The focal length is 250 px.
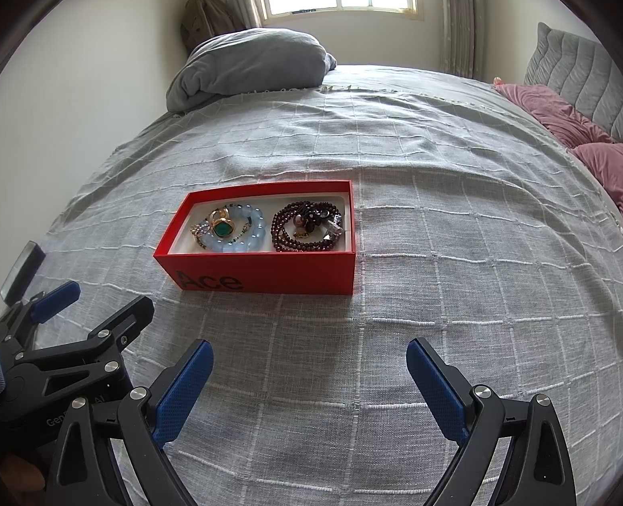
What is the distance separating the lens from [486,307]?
184mm

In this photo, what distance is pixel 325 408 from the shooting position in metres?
0.153

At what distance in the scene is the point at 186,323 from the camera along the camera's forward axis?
211mm

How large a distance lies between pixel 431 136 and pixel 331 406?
463 mm

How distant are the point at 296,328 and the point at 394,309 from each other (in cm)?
8.4

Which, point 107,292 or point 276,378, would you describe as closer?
point 276,378

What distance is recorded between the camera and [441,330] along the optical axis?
0.179 metres

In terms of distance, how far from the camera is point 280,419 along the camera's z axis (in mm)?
152

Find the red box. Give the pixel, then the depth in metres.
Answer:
[269,277], 0.200 metres

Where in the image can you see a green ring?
[222,229]

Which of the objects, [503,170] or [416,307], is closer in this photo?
[416,307]

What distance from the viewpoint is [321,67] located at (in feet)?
2.186

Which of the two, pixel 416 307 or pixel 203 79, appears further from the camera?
pixel 203 79

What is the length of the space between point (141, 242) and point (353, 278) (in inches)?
11.93

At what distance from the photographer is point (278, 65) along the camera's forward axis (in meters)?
0.627

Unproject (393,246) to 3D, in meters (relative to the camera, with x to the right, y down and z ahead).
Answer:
(0.082, -0.007, 0.238)

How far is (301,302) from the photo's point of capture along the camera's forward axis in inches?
8.32

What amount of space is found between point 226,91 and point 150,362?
2.693ft

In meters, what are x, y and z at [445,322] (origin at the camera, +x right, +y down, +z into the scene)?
(0.115, 0.058, 0.183)
